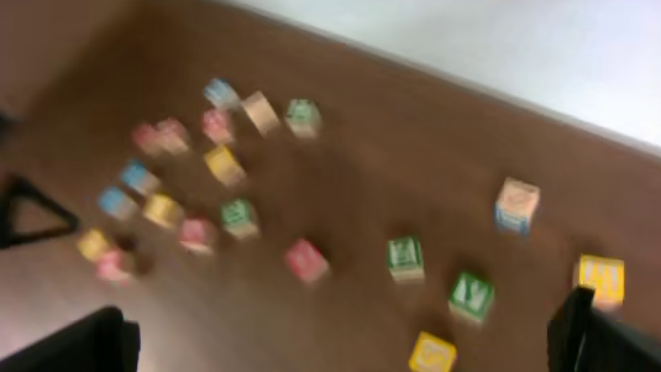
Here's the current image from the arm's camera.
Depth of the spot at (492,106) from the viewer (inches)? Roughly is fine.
18 in.
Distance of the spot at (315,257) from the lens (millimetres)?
412 mm.
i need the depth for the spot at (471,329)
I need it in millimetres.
365 mm.
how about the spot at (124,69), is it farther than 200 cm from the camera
Nope.
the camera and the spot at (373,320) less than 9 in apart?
Nope.
